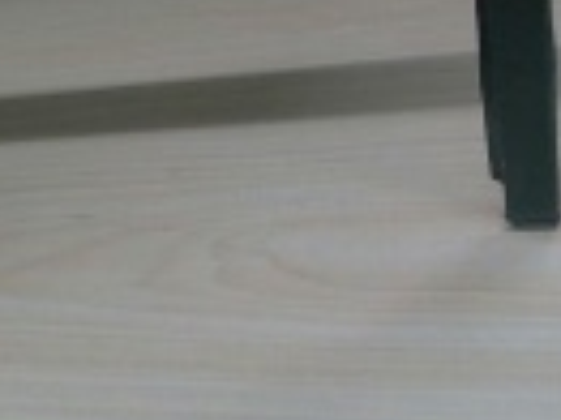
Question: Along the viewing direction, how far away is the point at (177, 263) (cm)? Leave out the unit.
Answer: 29

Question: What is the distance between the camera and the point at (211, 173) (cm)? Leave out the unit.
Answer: 33

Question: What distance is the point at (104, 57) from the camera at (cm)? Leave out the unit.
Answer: 47

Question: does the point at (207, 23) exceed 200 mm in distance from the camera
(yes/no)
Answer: yes

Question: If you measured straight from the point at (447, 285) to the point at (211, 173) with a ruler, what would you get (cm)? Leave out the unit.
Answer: 11

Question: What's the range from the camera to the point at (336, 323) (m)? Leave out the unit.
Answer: 0.25

